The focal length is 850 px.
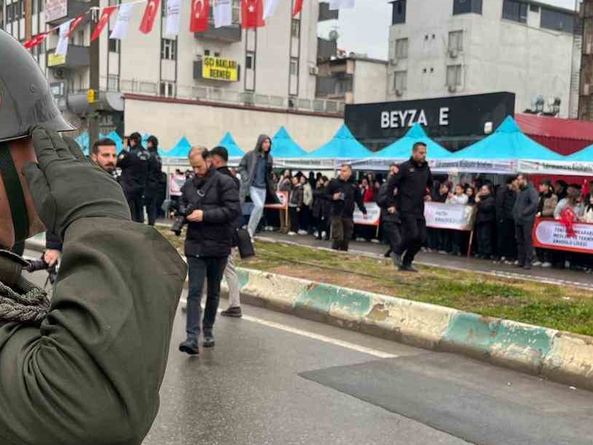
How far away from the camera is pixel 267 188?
16.9 metres

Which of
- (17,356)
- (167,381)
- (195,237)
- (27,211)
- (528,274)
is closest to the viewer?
(17,356)

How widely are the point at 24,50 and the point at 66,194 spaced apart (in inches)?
17.9

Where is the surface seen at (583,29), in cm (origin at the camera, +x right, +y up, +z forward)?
(2017, 1354, 6077)

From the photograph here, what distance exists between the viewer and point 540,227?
17576 millimetres

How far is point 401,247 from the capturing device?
44.7 feet

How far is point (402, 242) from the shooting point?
1346 cm

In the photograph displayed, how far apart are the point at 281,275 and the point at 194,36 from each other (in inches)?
1774

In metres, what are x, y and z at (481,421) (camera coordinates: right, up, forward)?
(1.34, -1.45, 6.12)

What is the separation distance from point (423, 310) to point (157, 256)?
8069mm

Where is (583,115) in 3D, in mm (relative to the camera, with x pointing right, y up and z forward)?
(20201, 7531, 60608)

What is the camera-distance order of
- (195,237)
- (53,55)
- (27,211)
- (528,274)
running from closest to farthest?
(27,211)
(195,237)
(528,274)
(53,55)

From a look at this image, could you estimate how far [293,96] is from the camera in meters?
60.0

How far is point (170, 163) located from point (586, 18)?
39265mm

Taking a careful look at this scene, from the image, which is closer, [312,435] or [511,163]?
[312,435]

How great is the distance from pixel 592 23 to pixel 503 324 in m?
57.3

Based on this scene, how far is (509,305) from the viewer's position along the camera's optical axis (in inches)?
400

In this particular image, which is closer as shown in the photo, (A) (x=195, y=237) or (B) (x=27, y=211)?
(B) (x=27, y=211)

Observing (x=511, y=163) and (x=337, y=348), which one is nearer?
(x=337, y=348)

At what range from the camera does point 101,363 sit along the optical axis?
123cm

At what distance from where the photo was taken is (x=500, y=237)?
18269 millimetres

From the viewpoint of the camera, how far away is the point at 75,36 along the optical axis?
52787mm

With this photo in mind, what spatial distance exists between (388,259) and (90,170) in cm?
1441
